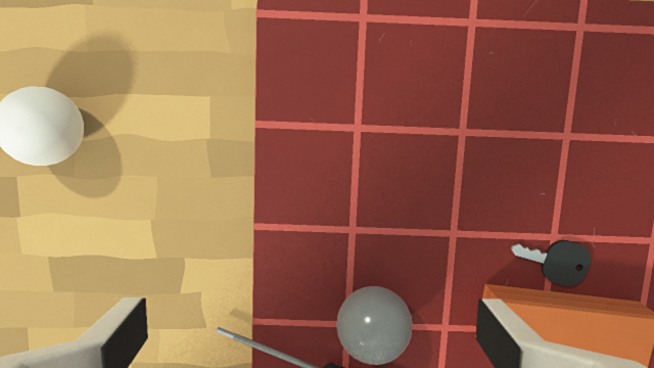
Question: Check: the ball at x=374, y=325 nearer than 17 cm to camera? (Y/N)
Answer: N

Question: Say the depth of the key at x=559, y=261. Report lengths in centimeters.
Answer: 27.2 cm

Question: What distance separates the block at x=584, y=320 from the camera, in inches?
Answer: 10.1 in

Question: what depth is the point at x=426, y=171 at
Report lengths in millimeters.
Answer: 265 mm

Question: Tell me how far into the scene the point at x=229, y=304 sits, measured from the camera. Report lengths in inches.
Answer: 11.0 in

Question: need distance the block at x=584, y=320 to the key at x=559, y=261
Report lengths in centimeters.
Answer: 3.3 cm

